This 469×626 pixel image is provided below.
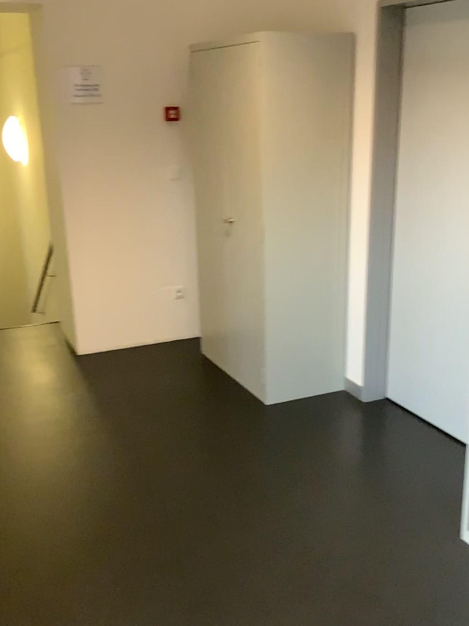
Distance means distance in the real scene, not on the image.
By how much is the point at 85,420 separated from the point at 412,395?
172cm

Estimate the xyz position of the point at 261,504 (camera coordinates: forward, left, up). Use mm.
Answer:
(3070, -112, -792)

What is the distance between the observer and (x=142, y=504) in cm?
308

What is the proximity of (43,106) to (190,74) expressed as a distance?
0.92 meters

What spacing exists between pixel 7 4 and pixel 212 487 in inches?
115

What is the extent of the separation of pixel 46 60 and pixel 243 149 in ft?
4.90

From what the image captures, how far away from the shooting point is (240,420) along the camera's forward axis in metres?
3.90

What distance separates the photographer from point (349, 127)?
152 inches

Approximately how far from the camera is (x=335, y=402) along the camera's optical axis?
13.4 feet

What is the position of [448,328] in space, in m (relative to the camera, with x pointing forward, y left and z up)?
(3.57, -1.03, -0.08)

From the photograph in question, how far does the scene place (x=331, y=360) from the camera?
4214 millimetres

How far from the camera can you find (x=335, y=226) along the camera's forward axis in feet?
13.1

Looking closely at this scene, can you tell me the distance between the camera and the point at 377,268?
392 cm

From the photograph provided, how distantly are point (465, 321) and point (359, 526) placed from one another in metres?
1.11

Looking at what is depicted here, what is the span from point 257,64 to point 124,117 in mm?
1374

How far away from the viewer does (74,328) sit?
4892 mm

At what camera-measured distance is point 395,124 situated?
375 centimetres

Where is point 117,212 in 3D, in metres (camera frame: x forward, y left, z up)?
(4.86, 0.76, 0.65)
